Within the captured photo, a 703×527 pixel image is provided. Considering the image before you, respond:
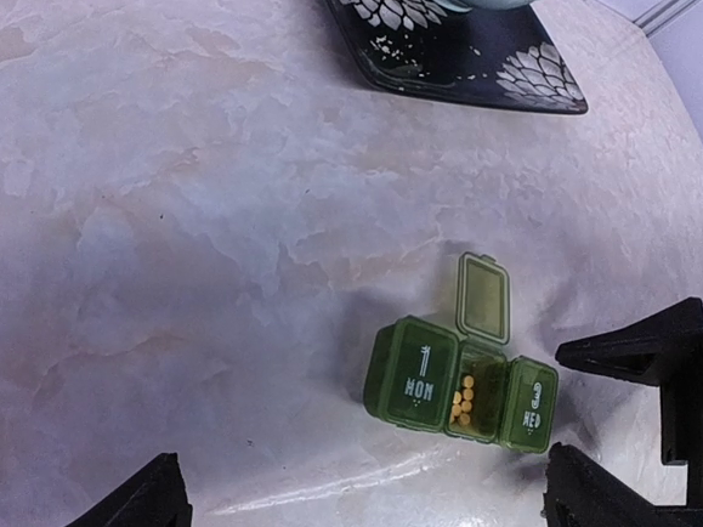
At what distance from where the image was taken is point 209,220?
0.163 meters

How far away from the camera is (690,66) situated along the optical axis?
51.1 cm

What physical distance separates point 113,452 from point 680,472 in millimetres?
380

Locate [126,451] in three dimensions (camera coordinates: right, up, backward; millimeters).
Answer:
(-79, -65, -126)

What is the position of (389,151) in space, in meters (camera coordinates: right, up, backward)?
(0.019, 0.056, -0.208)

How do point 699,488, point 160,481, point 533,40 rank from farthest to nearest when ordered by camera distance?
point 533,40
point 699,488
point 160,481

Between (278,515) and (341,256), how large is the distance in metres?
0.108

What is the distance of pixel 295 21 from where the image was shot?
21.2 centimetres

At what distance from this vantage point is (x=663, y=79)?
0.474 meters

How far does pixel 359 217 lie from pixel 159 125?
0.098 m

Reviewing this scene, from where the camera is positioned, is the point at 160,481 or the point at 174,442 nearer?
the point at 160,481

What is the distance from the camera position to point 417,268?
0.194m

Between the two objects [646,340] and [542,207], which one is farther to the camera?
[542,207]

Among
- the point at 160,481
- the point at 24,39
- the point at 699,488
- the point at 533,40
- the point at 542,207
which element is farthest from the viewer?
the point at 533,40

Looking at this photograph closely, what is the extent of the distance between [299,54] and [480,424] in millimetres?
198

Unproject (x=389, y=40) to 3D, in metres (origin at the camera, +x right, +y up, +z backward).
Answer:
(0.021, 0.127, -0.221)

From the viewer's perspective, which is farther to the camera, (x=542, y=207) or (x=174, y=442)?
(x=542, y=207)

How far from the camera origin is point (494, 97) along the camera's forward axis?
0.237 meters

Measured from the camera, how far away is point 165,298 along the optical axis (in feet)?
0.485

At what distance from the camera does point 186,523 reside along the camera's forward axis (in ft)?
0.301

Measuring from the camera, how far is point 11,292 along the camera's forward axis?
12.4 cm

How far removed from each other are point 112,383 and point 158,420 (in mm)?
21

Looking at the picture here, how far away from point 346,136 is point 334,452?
142mm
